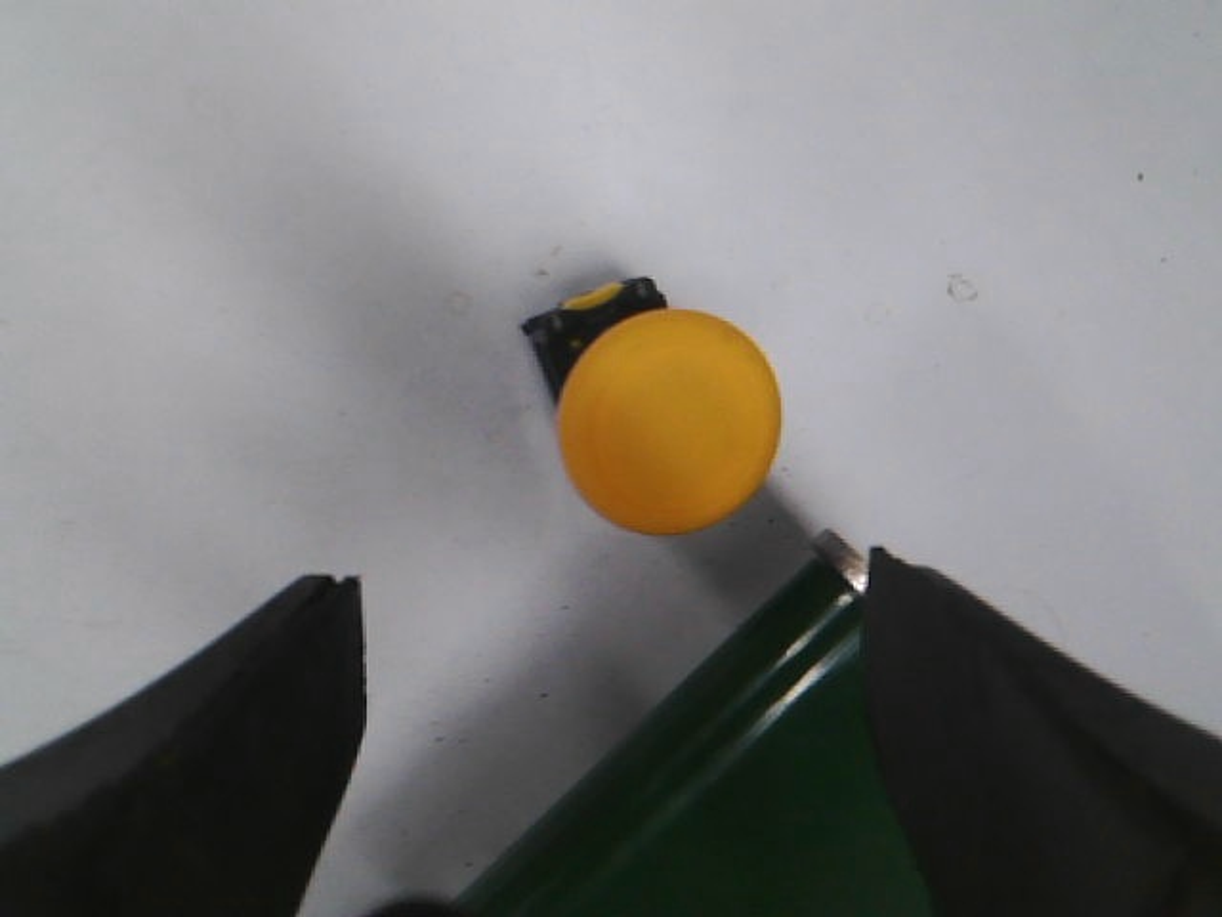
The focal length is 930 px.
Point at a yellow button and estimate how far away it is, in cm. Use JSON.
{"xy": [669, 421], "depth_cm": 15.7}
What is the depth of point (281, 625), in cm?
10.2
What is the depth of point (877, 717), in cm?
12.4
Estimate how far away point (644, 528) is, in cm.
16.0
